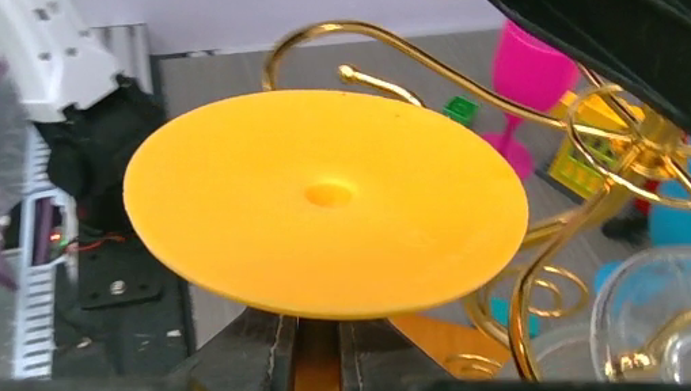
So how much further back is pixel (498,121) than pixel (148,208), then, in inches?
23.1

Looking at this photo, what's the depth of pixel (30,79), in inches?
15.8

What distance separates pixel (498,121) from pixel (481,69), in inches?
3.9

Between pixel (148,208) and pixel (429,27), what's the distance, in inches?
32.7

